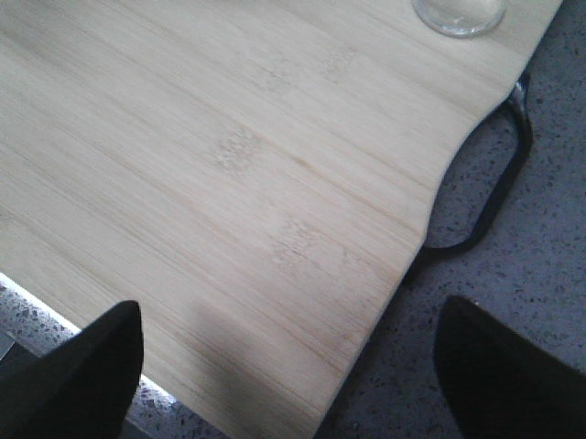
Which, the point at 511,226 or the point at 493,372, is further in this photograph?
the point at 511,226

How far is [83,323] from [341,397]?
0.323 feet

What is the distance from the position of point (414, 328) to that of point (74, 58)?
181mm

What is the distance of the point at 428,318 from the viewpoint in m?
0.183

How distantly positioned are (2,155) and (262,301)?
117 mm

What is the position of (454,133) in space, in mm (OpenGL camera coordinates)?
(66, 32, -188)

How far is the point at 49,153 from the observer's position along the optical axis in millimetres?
179

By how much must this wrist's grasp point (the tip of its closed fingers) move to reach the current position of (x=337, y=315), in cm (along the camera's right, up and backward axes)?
(1.4, -0.7, -4.7)

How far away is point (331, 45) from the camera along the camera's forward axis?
19.9cm

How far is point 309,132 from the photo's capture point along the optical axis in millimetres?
186

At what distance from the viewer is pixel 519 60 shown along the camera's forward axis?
0.200 metres

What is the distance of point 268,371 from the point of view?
0.157m

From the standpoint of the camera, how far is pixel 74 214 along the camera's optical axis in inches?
6.77

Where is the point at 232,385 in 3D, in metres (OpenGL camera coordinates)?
(-0.022, -0.061, -0.155)

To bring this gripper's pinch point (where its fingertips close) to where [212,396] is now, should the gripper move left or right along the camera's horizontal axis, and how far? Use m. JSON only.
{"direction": "left", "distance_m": 0.029}

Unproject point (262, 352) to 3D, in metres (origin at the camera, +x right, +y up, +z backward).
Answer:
(-0.012, -0.050, -0.159)

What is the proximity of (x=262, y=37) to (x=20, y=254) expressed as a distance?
0.430 ft

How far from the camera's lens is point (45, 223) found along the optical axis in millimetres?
170

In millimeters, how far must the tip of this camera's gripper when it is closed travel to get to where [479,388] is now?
44

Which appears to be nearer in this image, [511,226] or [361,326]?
[361,326]

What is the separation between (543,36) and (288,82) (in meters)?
0.136

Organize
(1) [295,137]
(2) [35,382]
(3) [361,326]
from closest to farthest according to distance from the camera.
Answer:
(2) [35,382]
(3) [361,326]
(1) [295,137]

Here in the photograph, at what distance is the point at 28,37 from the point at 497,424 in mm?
220

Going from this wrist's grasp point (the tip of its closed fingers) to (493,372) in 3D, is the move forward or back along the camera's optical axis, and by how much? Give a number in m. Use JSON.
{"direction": "back", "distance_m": 0.026}

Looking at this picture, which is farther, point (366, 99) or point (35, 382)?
point (366, 99)

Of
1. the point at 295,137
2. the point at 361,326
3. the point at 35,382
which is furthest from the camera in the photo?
the point at 295,137

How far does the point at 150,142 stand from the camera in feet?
0.597
